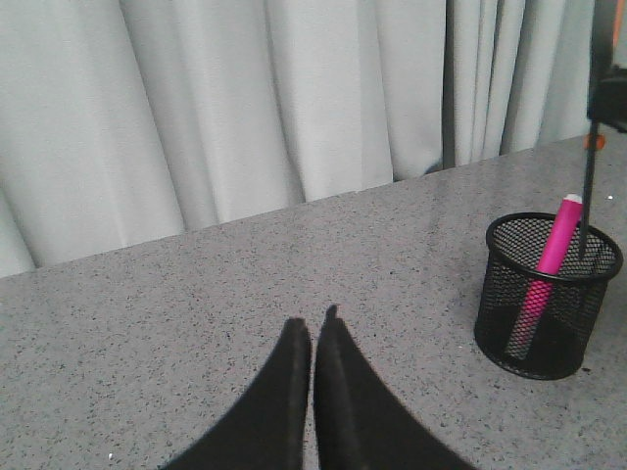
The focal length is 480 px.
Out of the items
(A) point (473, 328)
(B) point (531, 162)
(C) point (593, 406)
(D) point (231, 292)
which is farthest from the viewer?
(B) point (531, 162)

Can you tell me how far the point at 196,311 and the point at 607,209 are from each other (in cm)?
47.1

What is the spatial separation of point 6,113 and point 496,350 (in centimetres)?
48.6

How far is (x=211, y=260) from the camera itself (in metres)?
0.514

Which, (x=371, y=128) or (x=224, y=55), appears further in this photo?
(x=371, y=128)

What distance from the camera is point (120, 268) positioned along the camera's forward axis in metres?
0.508

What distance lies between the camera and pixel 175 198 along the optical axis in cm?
55.1

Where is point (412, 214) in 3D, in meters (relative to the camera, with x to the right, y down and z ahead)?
(0.118, -0.001, 0.577)

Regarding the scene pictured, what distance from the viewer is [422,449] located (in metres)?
0.065

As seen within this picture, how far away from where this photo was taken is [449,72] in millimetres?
651

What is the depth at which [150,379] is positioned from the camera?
0.380m

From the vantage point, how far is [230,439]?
0.215 feet

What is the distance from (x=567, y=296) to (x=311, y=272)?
240mm

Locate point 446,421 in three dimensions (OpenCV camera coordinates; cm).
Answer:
(9.1, 14.2, 33.6)

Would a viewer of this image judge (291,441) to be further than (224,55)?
No

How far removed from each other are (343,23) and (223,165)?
0.660 ft

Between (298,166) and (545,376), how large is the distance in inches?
14.27

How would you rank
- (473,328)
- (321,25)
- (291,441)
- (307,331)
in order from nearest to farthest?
(291,441) → (307,331) → (473,328) → (321,25)

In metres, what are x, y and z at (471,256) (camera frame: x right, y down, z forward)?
(0.163, 0.042, 0.500)

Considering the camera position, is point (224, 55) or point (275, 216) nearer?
point (224, 55)

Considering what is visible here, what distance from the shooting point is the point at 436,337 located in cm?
40.4

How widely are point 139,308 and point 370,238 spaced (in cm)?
25.0

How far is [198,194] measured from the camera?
1.888 feet
